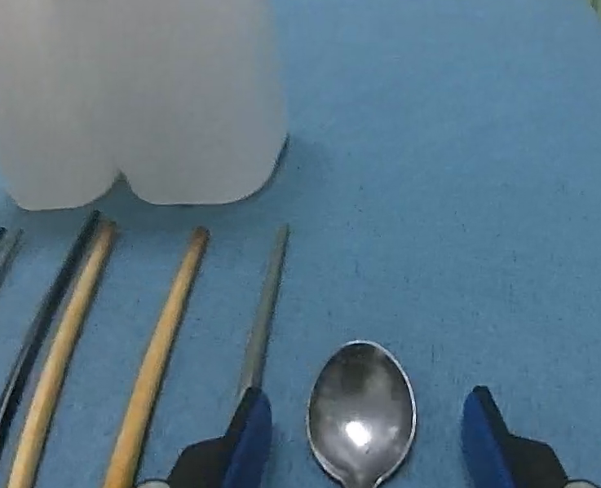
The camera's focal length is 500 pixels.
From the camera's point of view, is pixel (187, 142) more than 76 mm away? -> Yes
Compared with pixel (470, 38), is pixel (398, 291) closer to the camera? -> Yes
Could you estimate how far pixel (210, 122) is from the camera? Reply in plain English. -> That's 174 mm.
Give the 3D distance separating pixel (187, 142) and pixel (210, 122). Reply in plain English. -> approx 13 mm
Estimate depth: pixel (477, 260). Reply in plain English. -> Approximately 160 mm.
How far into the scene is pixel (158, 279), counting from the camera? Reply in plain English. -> 177 mm from the camera.
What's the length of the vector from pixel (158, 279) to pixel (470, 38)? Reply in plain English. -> Estimated: 226 mm.
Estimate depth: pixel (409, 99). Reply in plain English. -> Maybe 232 mm.
